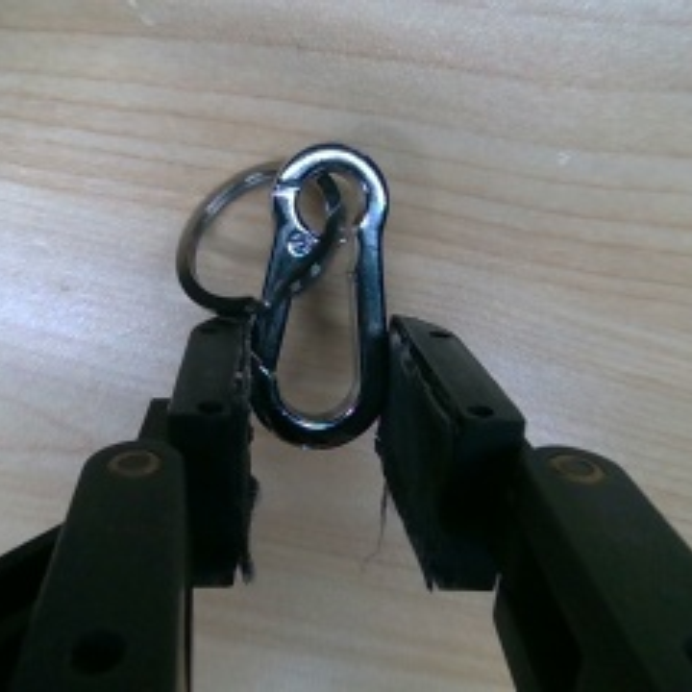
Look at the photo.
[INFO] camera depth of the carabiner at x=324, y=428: 10 cm
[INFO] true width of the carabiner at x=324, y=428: 2 cm
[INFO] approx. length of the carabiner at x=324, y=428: 5 cm
